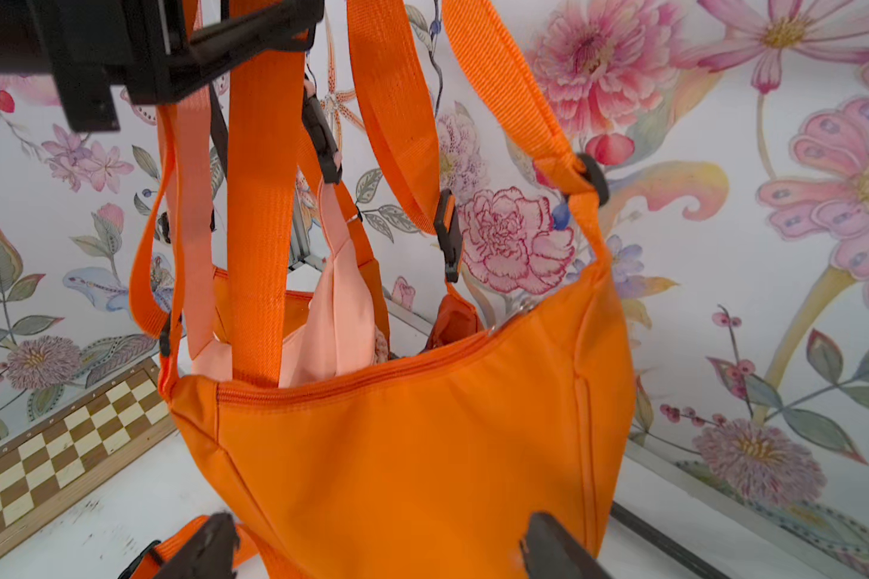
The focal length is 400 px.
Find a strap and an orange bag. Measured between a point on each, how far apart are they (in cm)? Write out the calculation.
Strap: at (393, 96), depth ≈ 25.9 cm
Orange bag: at (413, 484), depth ≈ 18.2 cm
Difference in the image plane ≈ 20.2 cm
Depth difference = 25.9 − 18.2 = 7.7 cm
Straight-line distance = √(difference in the image plane² + depth difference²) = √(20.2² + 7.7²) = 21.6 cm
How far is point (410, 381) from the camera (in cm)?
18.0
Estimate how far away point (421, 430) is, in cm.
18.0
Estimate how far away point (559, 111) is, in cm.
36.5
